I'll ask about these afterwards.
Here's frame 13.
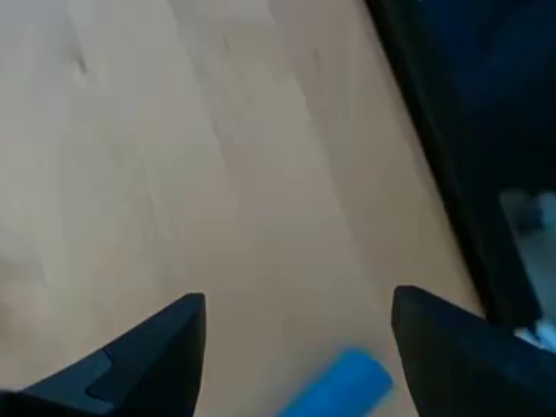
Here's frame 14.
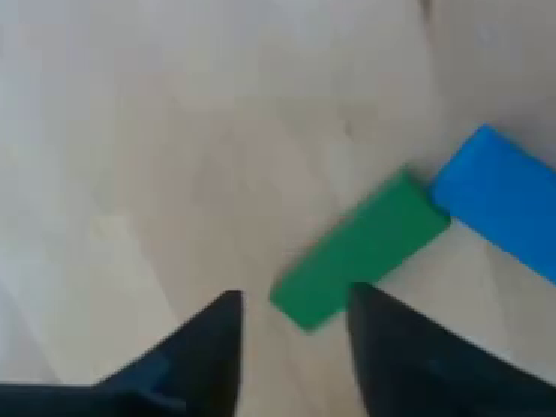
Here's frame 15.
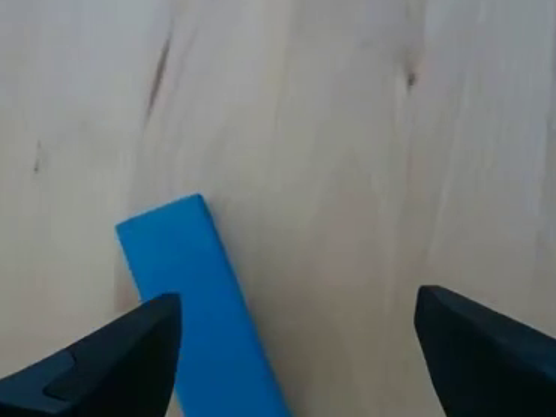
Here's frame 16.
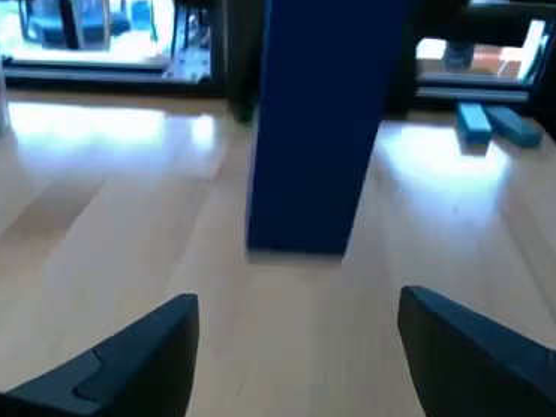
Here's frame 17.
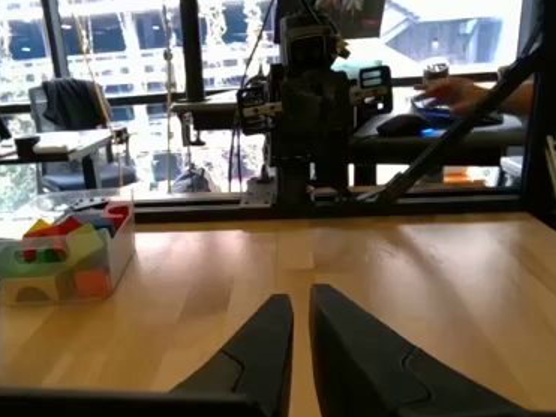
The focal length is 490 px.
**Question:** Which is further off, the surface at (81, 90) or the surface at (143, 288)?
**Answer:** It's the surface at (81, 90).

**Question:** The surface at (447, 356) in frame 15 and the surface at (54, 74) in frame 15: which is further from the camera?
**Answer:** The surface at (54, 74) in frame 15 is the more distant one.

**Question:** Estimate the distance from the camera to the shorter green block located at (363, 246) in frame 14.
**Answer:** It's 19.0cm away.

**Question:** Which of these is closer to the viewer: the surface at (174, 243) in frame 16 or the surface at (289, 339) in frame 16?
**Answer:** The surface at (289, 339) in frame 16 is nearer.

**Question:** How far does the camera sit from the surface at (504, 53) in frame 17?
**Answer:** The camera is 348.4cm from the surface at (504, 53) in frame 17.

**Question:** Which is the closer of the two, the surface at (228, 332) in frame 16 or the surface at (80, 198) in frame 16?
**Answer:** I'd say the surface at (228, 332) in frame 16.

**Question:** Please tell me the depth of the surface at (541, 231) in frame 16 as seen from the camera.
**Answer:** The depth is 38.0cm.

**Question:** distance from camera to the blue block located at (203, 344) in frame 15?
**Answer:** Roughly 14.9cm from the viewpoint.

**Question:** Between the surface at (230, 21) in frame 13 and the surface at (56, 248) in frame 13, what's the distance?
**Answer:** Somewhere around 13.8cm.

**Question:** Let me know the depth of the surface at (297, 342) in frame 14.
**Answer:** The camera is 22.5cm from the surface at (297, 342) in frame 14.

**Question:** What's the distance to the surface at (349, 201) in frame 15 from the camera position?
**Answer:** It's 17.1cm away.

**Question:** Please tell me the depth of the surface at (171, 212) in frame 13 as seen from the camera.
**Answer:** The camera is 22.4cm from the surface at (171, 212) in frame 13.

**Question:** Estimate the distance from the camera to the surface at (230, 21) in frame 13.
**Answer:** It's roughly 24.2cm from the lens.

